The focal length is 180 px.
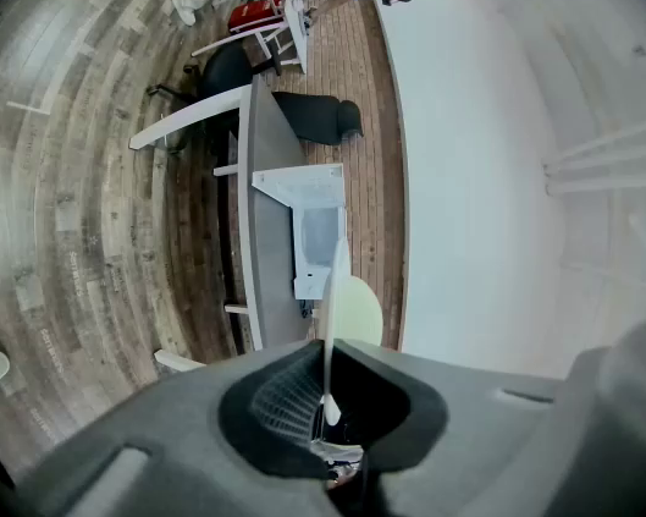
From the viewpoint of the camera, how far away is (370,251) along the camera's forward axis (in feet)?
4.24

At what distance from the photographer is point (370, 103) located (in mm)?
1114

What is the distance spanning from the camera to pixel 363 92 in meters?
1.10

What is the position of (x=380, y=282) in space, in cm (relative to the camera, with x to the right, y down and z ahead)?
(42.5, 18.3, 132.5)

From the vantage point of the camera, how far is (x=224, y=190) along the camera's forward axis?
51.96 inches

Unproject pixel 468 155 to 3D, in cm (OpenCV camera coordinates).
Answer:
(101.1, -71.5, 97.3)

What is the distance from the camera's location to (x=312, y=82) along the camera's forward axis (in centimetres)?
112.4

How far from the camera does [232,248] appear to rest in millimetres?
1395

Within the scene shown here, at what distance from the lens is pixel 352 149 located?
1.19 meters

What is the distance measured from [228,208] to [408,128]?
4.709 feet

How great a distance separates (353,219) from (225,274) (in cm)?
111.9

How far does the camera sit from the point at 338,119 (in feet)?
3.44

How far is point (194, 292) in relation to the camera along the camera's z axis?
1.12m

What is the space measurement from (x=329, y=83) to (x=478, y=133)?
3.931ft

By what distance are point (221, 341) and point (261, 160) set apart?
144.7 cm

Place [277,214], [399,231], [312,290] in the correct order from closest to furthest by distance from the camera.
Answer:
[277,214], [312,290], [399,231]

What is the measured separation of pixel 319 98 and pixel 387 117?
52.1 cm

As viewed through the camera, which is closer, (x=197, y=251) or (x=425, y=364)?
(x=425, y=364)

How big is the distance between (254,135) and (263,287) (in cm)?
47.3

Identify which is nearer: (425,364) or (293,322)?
(425,364)

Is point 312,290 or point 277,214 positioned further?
point 312,290

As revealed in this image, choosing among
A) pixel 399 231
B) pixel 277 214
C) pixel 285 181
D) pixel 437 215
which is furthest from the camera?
pixel 399 231

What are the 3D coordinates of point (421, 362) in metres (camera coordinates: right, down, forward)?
(0.045, 0.049, 0.073)
